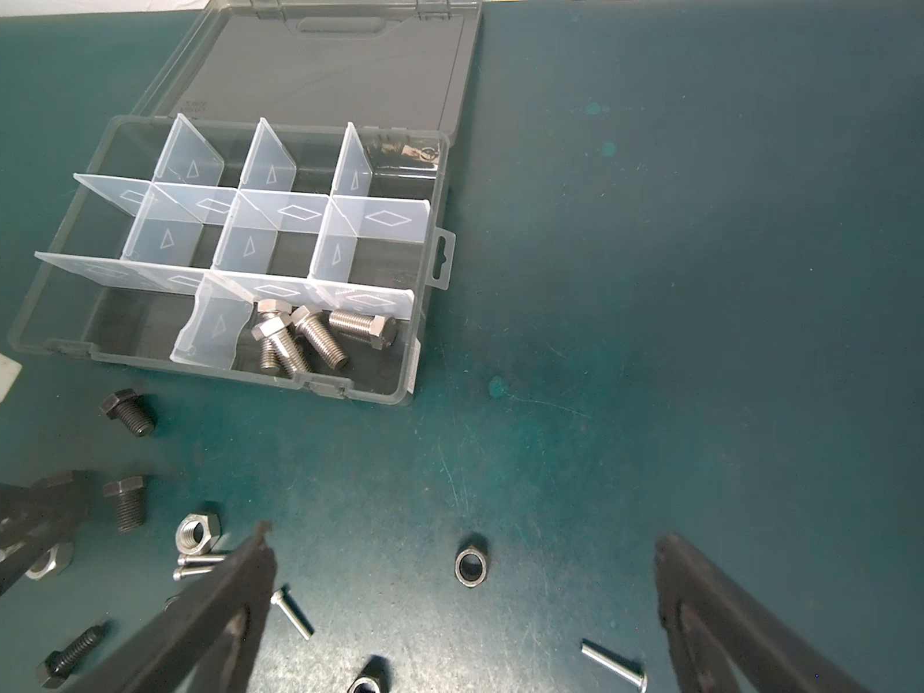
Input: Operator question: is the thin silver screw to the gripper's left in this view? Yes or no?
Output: no
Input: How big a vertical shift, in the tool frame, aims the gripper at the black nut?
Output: 6.2 in down in the tool frame.
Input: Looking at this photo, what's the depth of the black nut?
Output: It's roughly 10.2 in from the lens.
